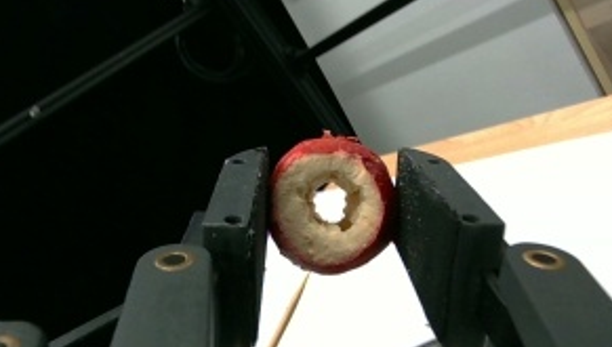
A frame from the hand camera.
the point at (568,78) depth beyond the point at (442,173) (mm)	1292
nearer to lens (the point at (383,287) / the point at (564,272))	point at (564,272)
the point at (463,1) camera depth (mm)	1407
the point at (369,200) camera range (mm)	106
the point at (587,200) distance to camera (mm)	298
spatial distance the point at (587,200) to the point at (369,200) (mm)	255
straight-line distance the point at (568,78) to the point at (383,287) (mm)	1316
